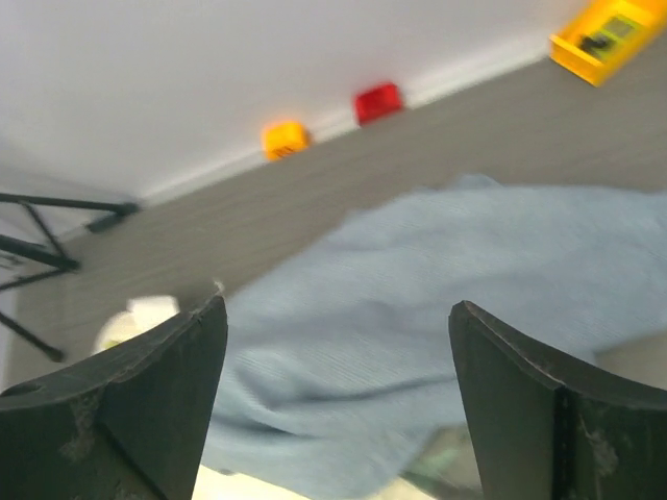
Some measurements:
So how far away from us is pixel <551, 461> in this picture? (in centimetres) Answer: 7.6 centimetres
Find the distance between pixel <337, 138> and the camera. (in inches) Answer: 24.0 inches
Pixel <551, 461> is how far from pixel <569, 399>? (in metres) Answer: 0.014 metres
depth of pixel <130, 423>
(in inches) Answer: 3.3 inches
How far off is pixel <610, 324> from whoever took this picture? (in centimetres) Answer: 34.2 centimetres
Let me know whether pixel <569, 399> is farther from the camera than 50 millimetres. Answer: Yes
